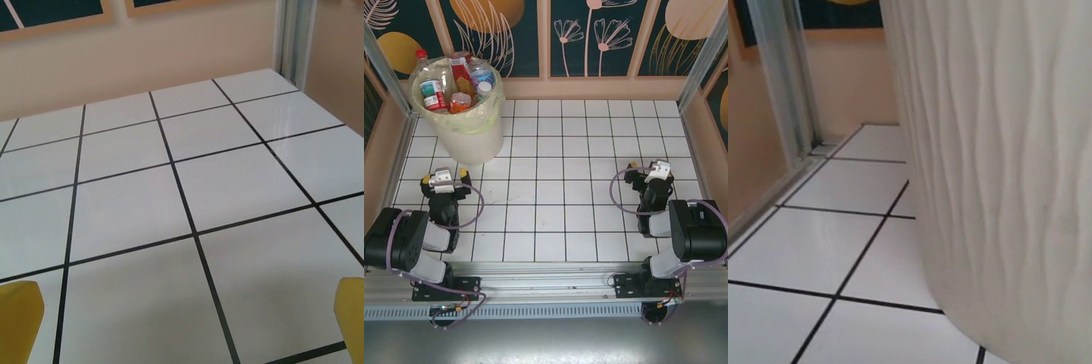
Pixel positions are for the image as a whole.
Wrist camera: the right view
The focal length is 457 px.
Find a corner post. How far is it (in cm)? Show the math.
Pixel: (779, 50)
Edge pixels: (761, 51), (803, 40)
Size in pixels = sqrt((803 - 761)^2 + (51 - 40)^2) = 43 px
Physical size ≈ 5.0 cm
Distance from the camera = focal length * physical size / size in pixels = 457 * 5.0 / 43 = 53.1 cm
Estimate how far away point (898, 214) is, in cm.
37.5
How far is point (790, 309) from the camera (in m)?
0.29
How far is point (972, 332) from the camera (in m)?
0.25
